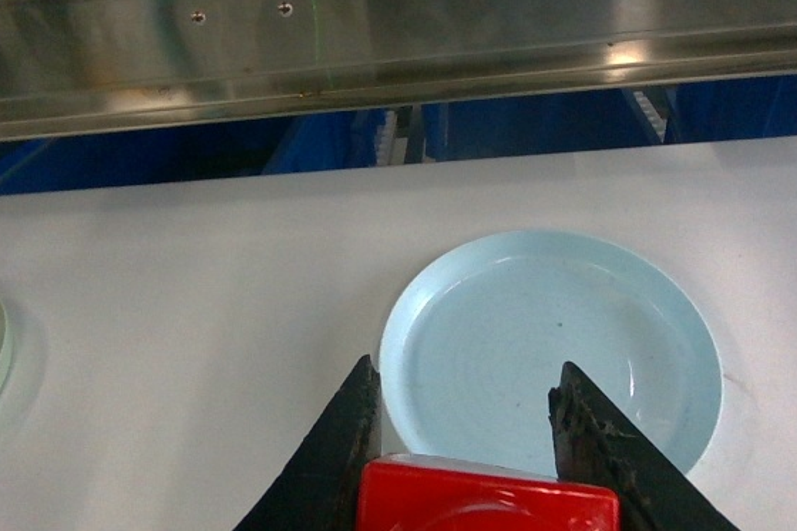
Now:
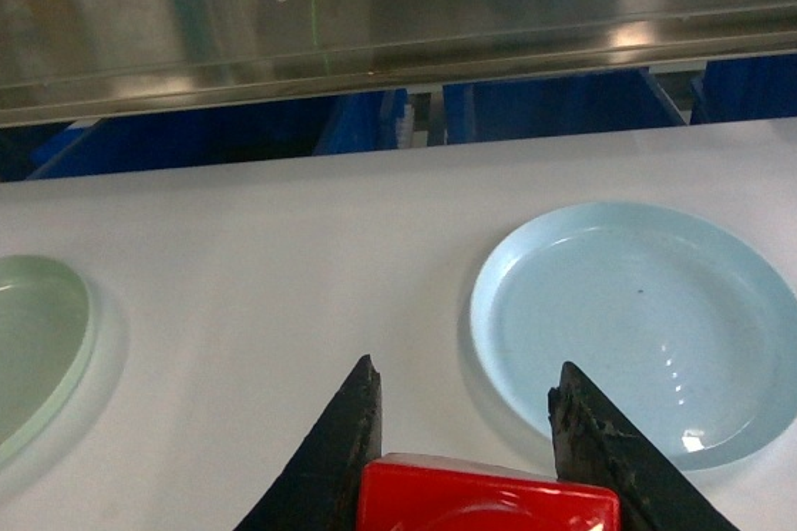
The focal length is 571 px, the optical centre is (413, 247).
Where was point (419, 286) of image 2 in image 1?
[340, 315]
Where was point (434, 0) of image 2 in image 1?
[354, 26]
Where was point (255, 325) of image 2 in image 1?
[172, 353]
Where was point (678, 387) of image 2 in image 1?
hidden
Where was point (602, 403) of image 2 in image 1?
on the gripper
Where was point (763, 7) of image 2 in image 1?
[688, 36]
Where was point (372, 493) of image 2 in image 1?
on the gripper
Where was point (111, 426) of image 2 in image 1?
[14, 458]
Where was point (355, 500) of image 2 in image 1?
on the gripper
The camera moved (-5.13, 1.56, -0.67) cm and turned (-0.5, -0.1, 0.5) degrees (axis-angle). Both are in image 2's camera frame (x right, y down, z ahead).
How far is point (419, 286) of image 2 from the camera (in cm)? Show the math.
In image 1: (340, 315)
Lens distortion: small
Without the rotation = (340, 315) rotated by (0.5, 0.1, -0.5) degrees = (342, 311)
Shift in x = 342 - 419 = -77 px
Pixels from centre = 342 - 413 = -71 px
Depth = (focal length × move right - pixels from centre × move ahead) / shift = (571 × (-5.13) - (-71) × (-0.67)) / (-77) = (-2929.23 - 47.57) / (-77) = -2976.8 / (-77) = 38.7 cm
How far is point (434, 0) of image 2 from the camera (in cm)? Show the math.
In image 1: (354, 26)
Lens distortion: small
Without the rotation = (354, 26) rotated by (0.5, 0.1, -0.5) degrees = (353, 21)
Shift in x = 353 - 434 = -81 px
Pixels from centre = 353 - 413 = -60 px
Depth = (focal length × move right - pixels from centre × move ahead) / shift = (571 × (-5.13) - (-60) × (-0.67)) / (-81) = (-2929.23 - 40.2) / (-81) = -2969.43 / (-81) = 36.7 cm
